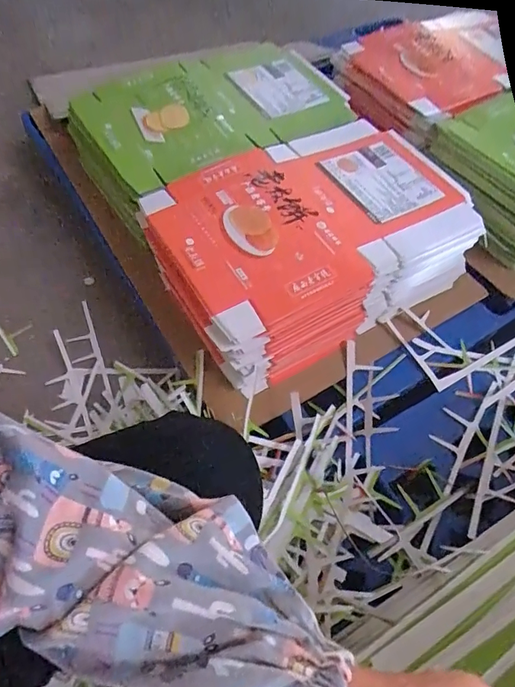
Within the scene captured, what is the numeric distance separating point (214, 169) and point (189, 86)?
0.556 feet

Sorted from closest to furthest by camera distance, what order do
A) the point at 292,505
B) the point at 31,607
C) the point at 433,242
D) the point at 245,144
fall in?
the point at 31,607 → the point at 292,505 → the point at 433,242 → the point at 245,144

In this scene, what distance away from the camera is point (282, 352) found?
0.645m

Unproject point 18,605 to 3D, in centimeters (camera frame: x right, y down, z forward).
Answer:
(-11.7, 12.8, 22.3)

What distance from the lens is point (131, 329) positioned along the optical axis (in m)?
1.097

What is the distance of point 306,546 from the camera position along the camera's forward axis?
54.0 centimetres

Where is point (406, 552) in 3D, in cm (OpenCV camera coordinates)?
(19.1, 26.7, 58.0)

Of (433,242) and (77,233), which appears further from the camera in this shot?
(77,233)

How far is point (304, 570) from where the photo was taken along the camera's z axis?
1.731ft

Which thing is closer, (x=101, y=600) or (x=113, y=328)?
(x=101, y=600)

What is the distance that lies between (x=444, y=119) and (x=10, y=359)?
101.9 centimetres

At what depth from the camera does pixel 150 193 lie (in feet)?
2.185

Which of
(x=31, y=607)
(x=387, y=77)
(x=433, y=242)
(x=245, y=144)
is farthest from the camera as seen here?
(x=387, y=77)

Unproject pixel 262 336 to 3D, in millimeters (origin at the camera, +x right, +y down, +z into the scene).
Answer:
(6, -10, 583)

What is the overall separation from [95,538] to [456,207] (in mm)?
654

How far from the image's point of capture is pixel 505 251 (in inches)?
32.45

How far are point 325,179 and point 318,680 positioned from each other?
2.135 ft

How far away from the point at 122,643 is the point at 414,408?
0.566 metres

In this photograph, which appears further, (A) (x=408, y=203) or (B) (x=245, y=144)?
(B) (x=245, y=144)

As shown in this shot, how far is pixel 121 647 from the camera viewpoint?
0.761 feet

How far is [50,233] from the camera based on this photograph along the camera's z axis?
3.235ft

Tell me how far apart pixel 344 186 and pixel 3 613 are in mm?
659

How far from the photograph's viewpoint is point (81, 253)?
3.201ft
